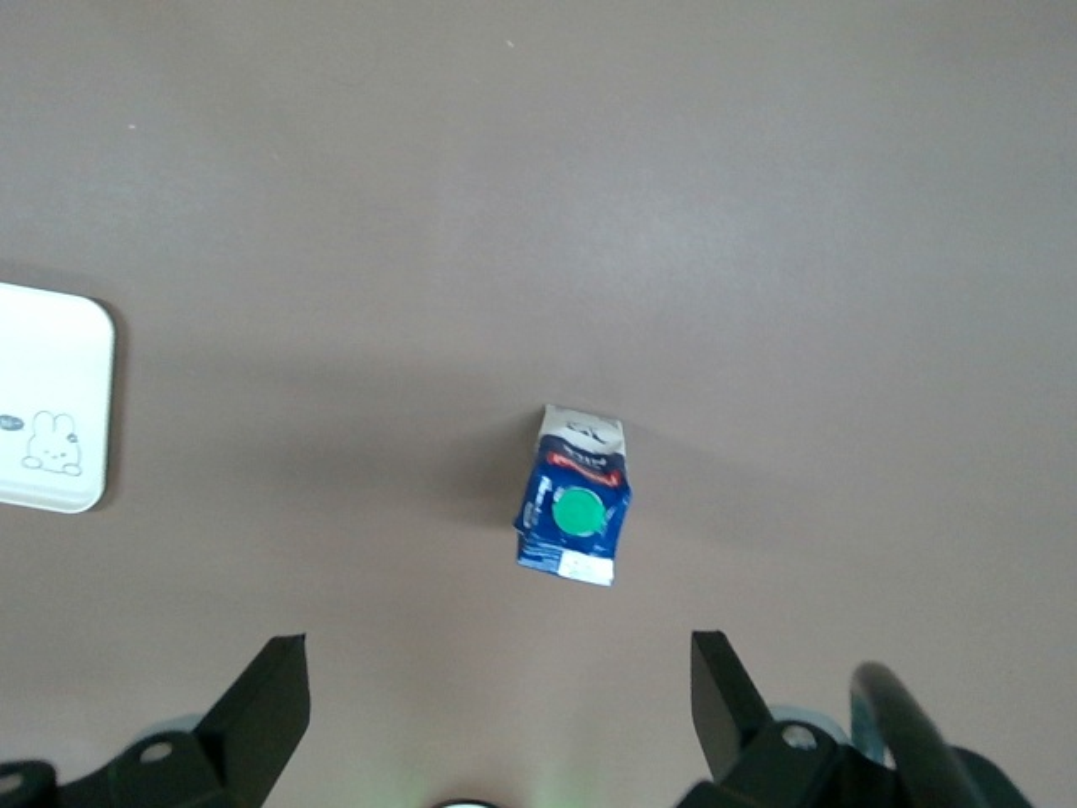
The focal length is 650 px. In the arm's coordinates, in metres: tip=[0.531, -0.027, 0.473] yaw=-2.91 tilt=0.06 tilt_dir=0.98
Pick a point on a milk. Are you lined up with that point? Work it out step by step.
Milk: pixel (572, 514)
Spot straight below the gripper: (548, 391)
Gap right in the image ~ 0.021 m
Gap up in the image ~ -0.059 m
Image right, in the arm's axes = (cos(yaw), sin(yaw)) = (cos(-2.91), sin(-2.91)) = (-0.973, -0.230)
Image up, in the arm's axes = (-sin(yaw), cos(yaw)) = (0.230, -0.973)
Move = gap right * image right + gap up * image up = 0.021 * (-0.973, -0.230) + (-0.059) * (0.230, -0.973) = (-0.034, 0.053) m
Target = tip + move = (0.531, -0.027) + (-0.034, 0.053) = (0.497, 0.026) m
Distance to move = sqrt((-0.034)**2 + 0.053**2) = 0.063 m
Lined up (within 0.02 m)? 0.063 >= 0.02, so no
